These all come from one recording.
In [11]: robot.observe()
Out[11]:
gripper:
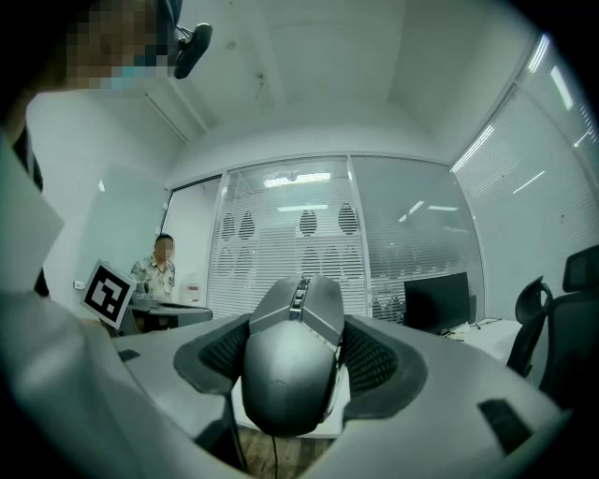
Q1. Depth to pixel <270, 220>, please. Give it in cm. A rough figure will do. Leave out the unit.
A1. 111

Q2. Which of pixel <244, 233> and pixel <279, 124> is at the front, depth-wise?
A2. pixel <244, 233>

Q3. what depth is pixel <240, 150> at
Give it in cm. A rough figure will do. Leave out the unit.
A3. 132

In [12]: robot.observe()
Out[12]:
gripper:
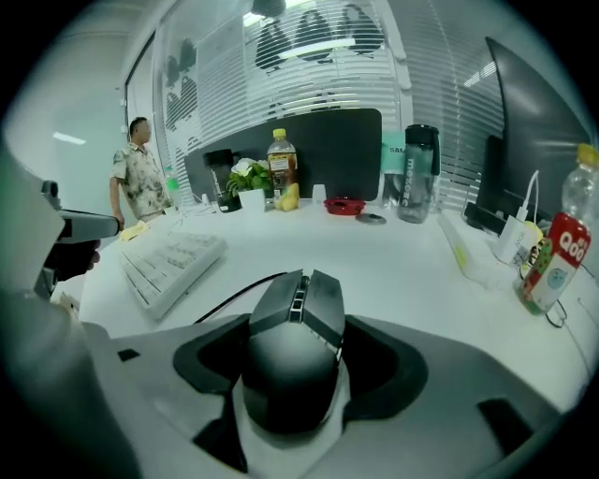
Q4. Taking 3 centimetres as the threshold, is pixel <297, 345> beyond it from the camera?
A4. Yes

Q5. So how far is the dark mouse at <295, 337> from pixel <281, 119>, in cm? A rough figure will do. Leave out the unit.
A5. 47

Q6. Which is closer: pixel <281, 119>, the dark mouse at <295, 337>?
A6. dark mouse at <295, 337>

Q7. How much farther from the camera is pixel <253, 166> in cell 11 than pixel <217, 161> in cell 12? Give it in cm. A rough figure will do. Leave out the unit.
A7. 90

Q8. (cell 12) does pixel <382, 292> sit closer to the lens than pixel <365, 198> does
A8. Yes

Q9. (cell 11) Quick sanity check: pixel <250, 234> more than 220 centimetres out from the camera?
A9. No

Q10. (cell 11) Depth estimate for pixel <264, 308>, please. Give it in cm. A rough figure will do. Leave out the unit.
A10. 9

